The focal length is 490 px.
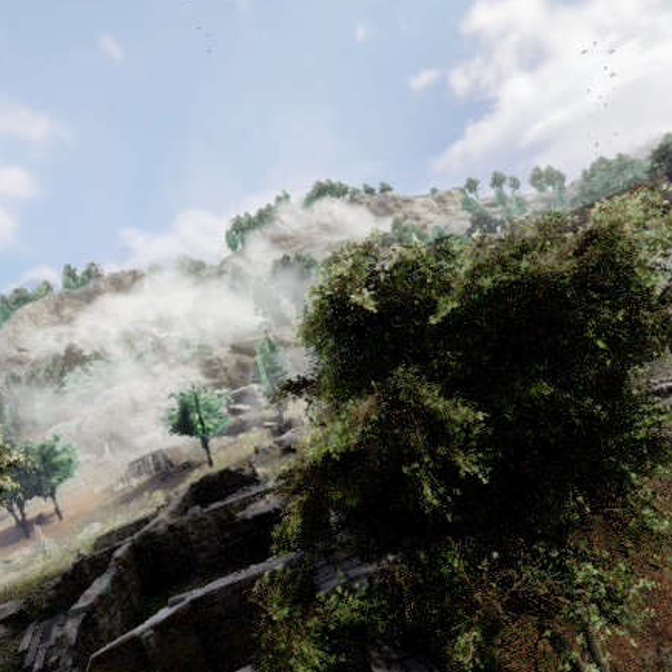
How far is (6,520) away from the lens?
64849 millimetres

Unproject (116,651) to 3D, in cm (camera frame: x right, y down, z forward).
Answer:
(-554, 786, 1194)

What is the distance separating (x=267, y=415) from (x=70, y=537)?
2670 centimetres

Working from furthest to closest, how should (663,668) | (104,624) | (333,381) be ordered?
1. (104,624)
2. (663,668)
3. (333,381)

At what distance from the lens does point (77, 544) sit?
37.3 m

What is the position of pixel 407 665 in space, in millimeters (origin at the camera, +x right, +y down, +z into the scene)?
(862, 4225, 6523)

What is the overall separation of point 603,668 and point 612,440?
4770mm

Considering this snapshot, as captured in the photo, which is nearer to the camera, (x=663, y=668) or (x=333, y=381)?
(x=333, y=381)

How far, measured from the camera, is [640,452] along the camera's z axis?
316 inches

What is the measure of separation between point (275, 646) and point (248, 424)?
192 feet

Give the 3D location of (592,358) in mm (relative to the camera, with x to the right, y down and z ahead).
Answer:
(3636, 330, 7524)

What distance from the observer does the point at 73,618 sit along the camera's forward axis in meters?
15.9

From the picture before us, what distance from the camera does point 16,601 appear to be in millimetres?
21938

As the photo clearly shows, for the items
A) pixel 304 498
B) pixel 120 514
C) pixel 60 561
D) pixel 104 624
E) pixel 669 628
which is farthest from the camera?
pixel 120 514

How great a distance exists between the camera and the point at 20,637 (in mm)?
20144

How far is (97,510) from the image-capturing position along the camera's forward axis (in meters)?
52.9

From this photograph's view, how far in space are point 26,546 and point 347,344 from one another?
181 feet

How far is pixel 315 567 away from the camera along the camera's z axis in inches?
293

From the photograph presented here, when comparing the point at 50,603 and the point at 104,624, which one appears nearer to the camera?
the point at 104,624

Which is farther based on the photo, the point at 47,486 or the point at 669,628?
the point at 47,486

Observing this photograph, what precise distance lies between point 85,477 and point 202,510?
2488 inches

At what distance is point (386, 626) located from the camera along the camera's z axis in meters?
6.90

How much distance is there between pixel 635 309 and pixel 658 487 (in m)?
12.2
